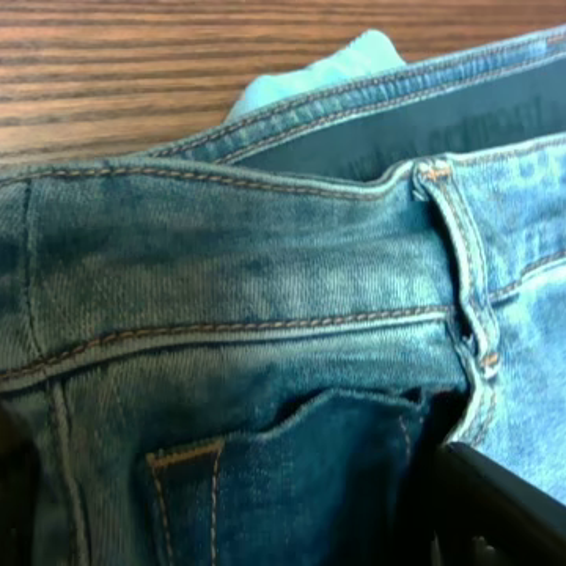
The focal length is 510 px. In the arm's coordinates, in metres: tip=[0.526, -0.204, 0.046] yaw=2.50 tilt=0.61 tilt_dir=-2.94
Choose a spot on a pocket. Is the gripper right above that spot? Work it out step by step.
Pocket: pixel (279, 496)
Where the gripper would land: (239, 468)
Offset right in the picture ≈ 0.005 m
Offset up in the picture ≈ -0.003 m
Picture right, in the arm's axes = (cos(yaw), sin(yaw)) = (cos(2.50), sin(2.50)) = (-0.801, 0.598)
Picture up, in the arm's axes = (-sin(yaw), cos(yaw)) = (-0.598, -0.801)
Move = offset right × picture right + offset up × picture up = 0.005 × (-0.801, 0.598) + (-0.003) × (-0.598, -0.801) = (-0.002, 0.005) m
Target = tip + move = (0.526, -0.204) + (-0.002, 0.005) = (0.524, -0.199) m
Length of the move = √((-0.002)² + 0.005²) = 0.005 m
Lined up (within 0.02 m)? 0.005 < 0.02, so yes
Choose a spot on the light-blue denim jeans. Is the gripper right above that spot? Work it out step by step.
Light-blue denim jeans: pixel (445, 238)
Where the gripper would land: (239, 468)
Offset right in the picture ≈ 0.049 m
Offset up in the picture ≈ 0.045 m
Picture right, in the arm's axes = (cos(yaw), sin(yaw)) = (cos(2.50), sin(2.50)) = (-0.801, 0.598)
Picture up, in the arm's axes = (-sin(yaw), cos(yaw)) = (-0.598, -0.801)
Move = offset right × picture right + offset up × picture up = 0.049 × (-0.801, 0.598) + 0.045 × (-0.598, -0.801) = (-0.066, -0.007) m
Target = tip + move = (0.526, -0.204) + (-0.066, -0.007) = (0.460, -0.211) m
Length of the move = √((-0.066)² + (-0.007)²) = 0.066 m
Lined up (within 0.02 m)? 0.066 ≥ 0.02, so no
